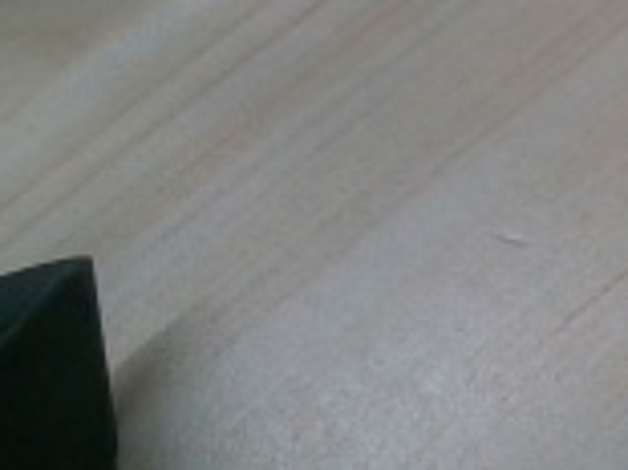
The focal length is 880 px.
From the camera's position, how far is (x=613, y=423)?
0.08 meters

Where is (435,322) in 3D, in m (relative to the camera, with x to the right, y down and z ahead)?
(0.012, 0.009, 0.089)

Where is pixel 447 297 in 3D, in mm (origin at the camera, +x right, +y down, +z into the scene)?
(14, 6, 90)

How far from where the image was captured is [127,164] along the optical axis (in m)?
0.10

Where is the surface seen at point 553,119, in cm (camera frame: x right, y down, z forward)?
(2.7, -1.3, 9.8)

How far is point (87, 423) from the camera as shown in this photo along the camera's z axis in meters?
0.07

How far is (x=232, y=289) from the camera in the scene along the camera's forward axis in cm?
9.4

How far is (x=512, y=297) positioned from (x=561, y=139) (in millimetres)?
20

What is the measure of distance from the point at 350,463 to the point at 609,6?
0.06 m

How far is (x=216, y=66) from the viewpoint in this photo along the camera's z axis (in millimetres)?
108

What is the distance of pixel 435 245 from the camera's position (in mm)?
93

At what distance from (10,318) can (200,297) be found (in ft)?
0.10

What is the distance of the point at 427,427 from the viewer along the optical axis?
84 millimetres

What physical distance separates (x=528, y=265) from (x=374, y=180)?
0.02 metres

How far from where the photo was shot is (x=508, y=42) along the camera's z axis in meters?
0.10

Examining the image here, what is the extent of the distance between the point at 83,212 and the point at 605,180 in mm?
57

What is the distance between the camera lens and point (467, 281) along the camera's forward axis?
9.0 centimetres
